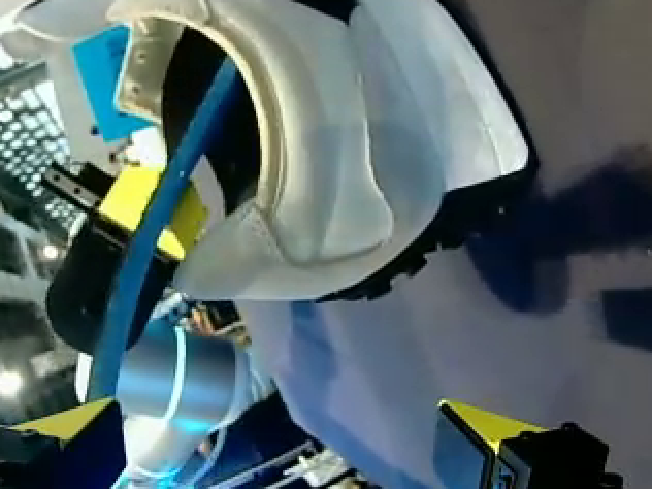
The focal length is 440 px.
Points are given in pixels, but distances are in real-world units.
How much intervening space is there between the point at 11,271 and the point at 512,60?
7.917 m

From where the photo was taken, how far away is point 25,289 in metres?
6.066

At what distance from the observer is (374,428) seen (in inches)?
16.49

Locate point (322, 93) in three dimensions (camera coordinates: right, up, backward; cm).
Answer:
(0.0, 4.3, -12.0)

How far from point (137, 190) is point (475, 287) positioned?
0.160 meters

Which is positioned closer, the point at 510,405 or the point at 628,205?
the point at 628,205

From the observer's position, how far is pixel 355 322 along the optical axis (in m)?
0.354

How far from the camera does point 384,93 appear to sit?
0.126 meters

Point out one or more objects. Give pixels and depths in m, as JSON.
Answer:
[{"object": "shoe", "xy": [355, 93], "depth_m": 0.122}]

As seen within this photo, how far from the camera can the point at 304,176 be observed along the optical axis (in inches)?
4.67

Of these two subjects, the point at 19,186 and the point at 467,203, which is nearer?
the point at 467,203

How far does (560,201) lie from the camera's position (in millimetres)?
137

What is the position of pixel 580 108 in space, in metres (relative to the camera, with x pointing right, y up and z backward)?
(0.081, 0.042, -0.114)

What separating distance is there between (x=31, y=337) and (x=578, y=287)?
7696 mm

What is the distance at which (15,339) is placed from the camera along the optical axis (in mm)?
5521

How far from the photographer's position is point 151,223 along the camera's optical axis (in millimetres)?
131

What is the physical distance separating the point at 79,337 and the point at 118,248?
0.203 ft

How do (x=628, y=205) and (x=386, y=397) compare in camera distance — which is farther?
(x=386, y=397)
